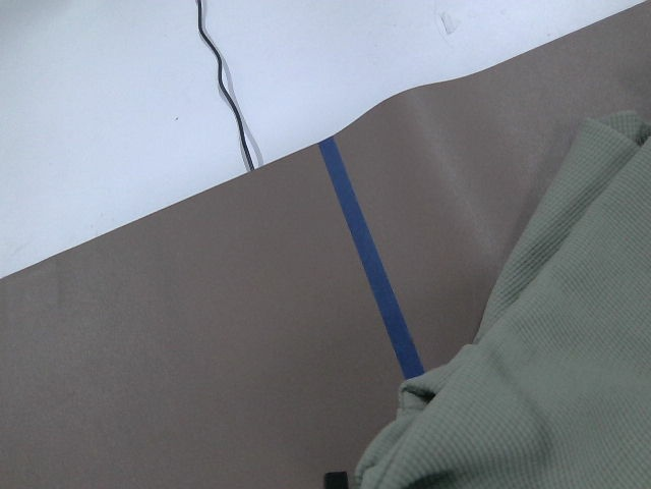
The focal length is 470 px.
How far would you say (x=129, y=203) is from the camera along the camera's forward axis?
440mm

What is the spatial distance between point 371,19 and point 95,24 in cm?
33.0

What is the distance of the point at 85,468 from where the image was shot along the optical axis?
0.836 ft

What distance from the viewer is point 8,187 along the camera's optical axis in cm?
48.8

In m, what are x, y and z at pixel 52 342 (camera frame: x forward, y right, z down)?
(0.288, -0.167, 0.058)

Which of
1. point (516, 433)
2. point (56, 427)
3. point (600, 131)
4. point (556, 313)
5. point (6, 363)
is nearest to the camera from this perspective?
point (516, 433)

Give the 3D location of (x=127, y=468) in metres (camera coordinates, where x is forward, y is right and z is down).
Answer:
(0.249, -0.104, 0.116)

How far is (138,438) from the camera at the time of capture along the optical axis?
0.830ft

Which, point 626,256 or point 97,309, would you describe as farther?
point 97,309

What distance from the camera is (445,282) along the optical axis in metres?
0.24

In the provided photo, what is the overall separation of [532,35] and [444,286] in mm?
279

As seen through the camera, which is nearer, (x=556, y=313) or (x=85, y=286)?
(x=556, y=313)

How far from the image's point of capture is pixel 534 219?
230mm

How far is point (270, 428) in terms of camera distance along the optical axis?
9.31 inches

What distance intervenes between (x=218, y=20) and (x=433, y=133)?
33.9cm

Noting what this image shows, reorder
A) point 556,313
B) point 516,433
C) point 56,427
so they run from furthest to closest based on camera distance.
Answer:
1. point 56,427
2. point 556,313
3. point 516,433

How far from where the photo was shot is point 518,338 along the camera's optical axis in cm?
20.7

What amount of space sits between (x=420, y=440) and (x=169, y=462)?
0.14 meters

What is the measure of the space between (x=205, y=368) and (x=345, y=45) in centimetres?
32.7

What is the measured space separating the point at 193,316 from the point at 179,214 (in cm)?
6.8

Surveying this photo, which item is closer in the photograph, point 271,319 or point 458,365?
point 458,365

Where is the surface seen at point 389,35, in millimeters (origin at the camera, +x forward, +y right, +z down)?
(435, 58, -195)

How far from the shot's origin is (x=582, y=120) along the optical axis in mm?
249
